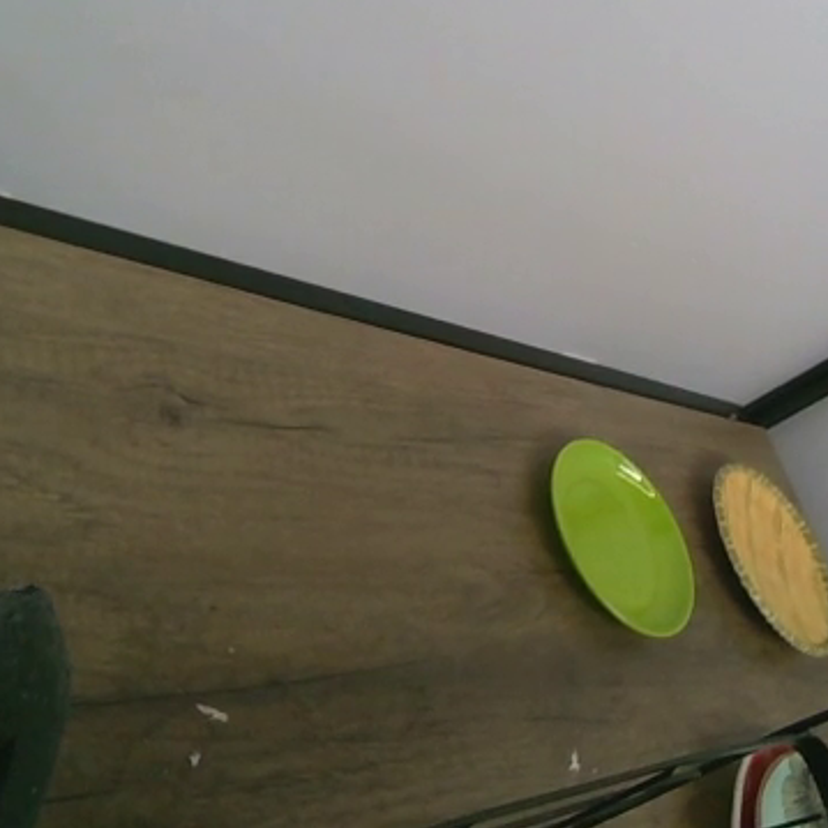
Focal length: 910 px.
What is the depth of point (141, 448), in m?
0.430
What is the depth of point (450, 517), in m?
0.558
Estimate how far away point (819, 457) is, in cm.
100.5
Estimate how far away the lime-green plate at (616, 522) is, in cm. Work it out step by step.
True span: about 15.2 cm
Edges: (574, 440), (671, 634)
Span in the image = sqrt((671 - 574)^2 + (634 - 440)^2) = 217 px
Depth = focal length * true span / span in the image = 910 * 15.2 / 217 = 63.7 cm
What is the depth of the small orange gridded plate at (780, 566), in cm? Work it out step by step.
True span: about 17.6 cm
Edges: (729, 464), (824, 654)
Span in the image = sqrt((824 - 729)^2 + (654 - 464)^2) = 212 px
Depth = focal length * true span / span in the image = 910 * 17.6 / 212 = 75.5 cm
